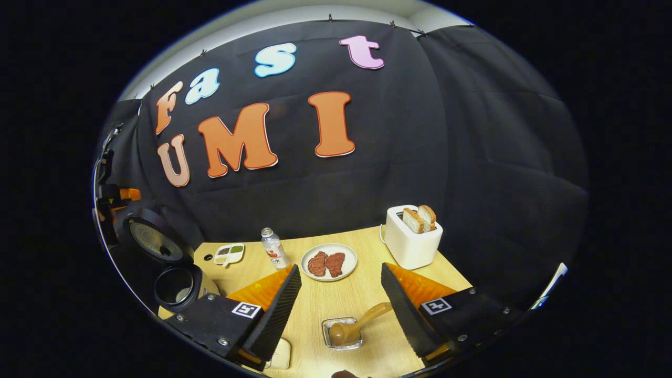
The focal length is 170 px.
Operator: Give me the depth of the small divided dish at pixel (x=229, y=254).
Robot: The small divided dish at pixel (x=229, y=254) sits about 22.5 in away.
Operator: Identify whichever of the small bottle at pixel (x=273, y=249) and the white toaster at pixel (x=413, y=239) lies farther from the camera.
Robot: The small bottle is further away.
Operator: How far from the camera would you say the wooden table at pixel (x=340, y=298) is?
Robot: It's about 14.7 in away.
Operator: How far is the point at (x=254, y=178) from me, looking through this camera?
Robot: About 24.8 in.
